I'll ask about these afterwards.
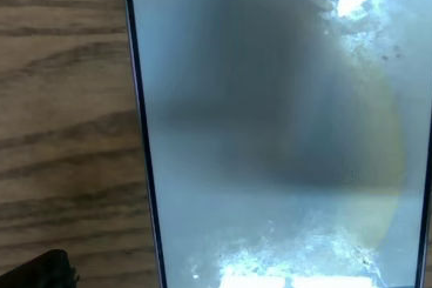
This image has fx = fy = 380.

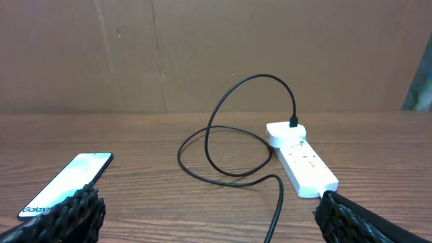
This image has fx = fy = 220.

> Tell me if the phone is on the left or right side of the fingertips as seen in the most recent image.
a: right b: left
b
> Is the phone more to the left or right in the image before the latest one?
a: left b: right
b
